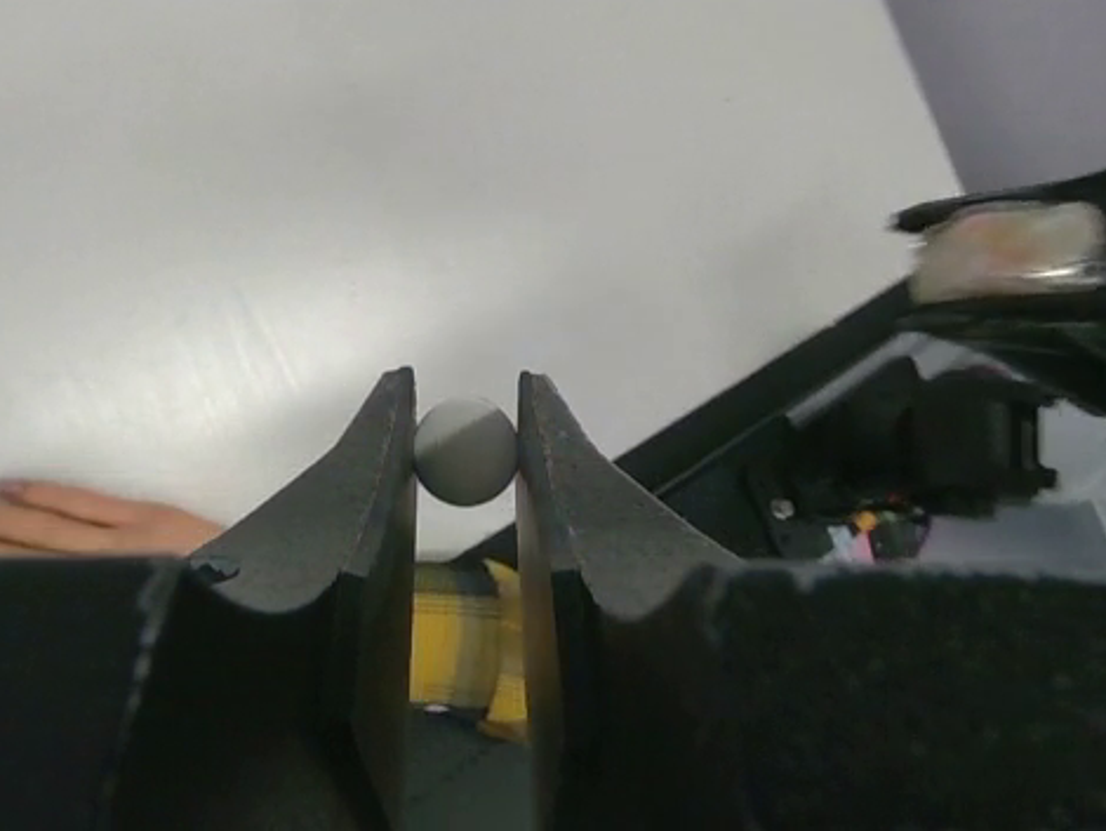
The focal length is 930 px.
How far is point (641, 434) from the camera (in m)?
0.585
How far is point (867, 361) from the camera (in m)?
0.681
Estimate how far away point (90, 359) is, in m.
0.442
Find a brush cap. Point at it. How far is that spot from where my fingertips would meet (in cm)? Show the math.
Where the fingertips would meet: at (470, 387), depth ≈ 14.9 cm
Brush cap: at (462, 453), depth ≈ 12.0 cm
Forward = object depth - fingertip depth = 12.0 - 14.9 = -2.9 cm
Right of the fingertips ≈ -0.1 cm
Down from the fingertips ≈ 0.5 cm
Straight-line distance = √(forward² + right² + down²) = √((-2.9)² + (-0.1)² + 0.5²) = 2.9 cm
